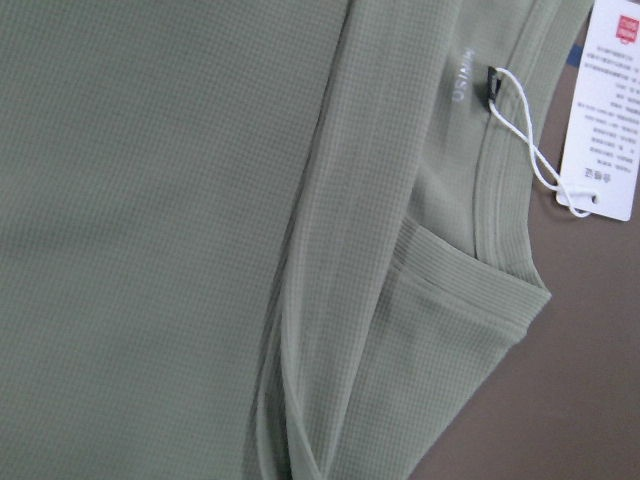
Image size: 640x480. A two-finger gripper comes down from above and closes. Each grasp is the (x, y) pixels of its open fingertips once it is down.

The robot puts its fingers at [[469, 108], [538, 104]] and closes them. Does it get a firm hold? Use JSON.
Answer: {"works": true}

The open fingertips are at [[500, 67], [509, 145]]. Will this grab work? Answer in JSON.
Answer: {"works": false, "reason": "slips"}

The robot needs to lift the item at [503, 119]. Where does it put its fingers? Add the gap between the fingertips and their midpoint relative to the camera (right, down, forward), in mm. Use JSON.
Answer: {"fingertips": [[454, 103], [552, 100]], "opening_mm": 47, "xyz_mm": [79, -59, 200]}

